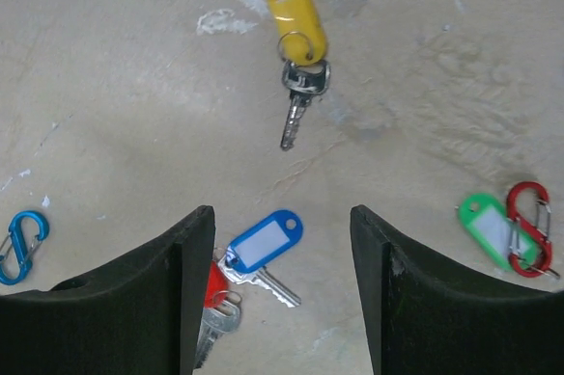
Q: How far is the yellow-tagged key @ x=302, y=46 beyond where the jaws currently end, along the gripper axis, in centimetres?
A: 9.5 centimetres
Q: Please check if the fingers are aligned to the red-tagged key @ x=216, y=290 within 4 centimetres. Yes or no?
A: no
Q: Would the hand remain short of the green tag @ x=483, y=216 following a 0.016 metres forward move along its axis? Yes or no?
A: yes
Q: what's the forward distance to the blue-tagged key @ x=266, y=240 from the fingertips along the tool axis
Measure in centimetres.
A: 2.5 centimetres
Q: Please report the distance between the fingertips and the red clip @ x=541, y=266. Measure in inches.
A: 5.9 inches
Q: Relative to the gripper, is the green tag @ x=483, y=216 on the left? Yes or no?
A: no
